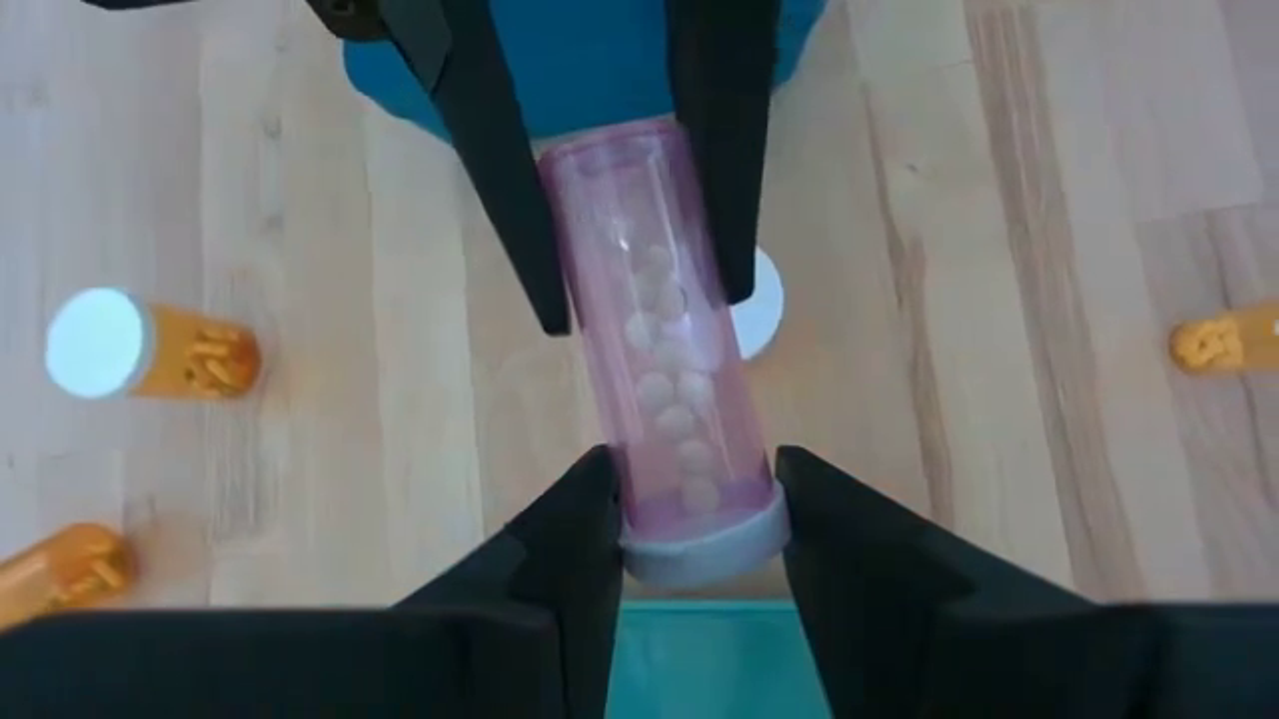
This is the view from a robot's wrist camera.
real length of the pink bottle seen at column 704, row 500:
65 mm.
